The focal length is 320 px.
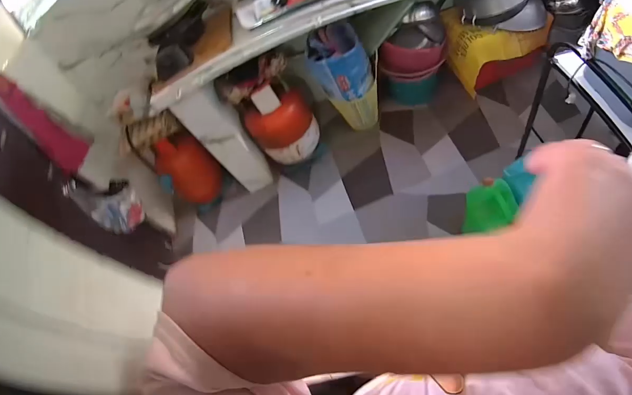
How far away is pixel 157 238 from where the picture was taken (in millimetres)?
1937

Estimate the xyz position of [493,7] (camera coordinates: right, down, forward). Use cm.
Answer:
(80.9, -96.4, 121.4)

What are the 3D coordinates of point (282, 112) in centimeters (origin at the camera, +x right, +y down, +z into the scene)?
(-16.0, -37.9, 142.4)

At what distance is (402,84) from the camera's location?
1.553 meters

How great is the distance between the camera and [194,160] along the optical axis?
5.128ft

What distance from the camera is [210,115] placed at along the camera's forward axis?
53.26 inches

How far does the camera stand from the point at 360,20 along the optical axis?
4.347 ft

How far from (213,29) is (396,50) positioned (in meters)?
0.832

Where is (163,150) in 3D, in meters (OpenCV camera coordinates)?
(-0.767, -0.232, 1.468)

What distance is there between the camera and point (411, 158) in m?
1.553

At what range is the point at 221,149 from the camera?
4.880ft

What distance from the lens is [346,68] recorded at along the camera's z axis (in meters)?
1.283

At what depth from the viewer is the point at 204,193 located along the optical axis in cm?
174.4
